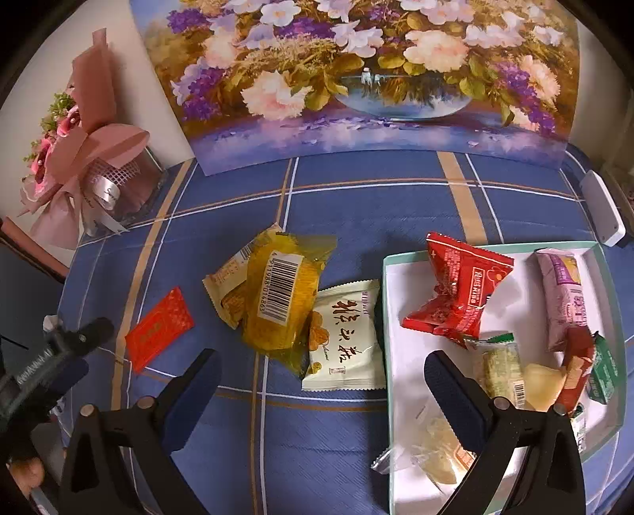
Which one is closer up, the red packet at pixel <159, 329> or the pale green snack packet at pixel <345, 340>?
That's the pale green snack packet.
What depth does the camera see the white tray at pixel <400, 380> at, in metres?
Approximately 0.175 m.
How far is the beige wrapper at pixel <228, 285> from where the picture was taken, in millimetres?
The beige wrapper at pixel <228, 285> sits about 203 mm away.
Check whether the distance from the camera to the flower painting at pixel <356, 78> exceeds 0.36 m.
No.
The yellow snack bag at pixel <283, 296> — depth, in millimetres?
169 mm.
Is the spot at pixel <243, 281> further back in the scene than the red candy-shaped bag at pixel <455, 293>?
Yes.
